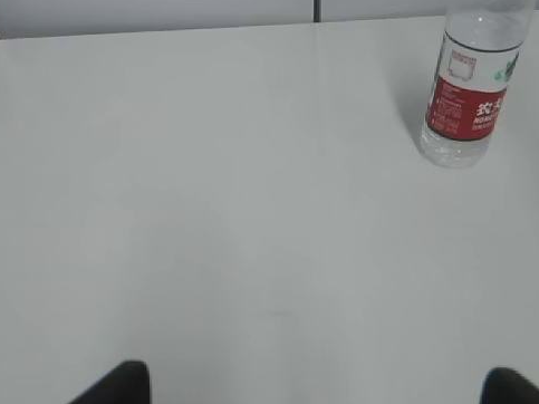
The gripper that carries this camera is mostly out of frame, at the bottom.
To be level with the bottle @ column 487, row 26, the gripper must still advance 12.3 inches.
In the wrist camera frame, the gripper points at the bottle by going up.
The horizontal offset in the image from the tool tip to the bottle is 4.6 inches right.
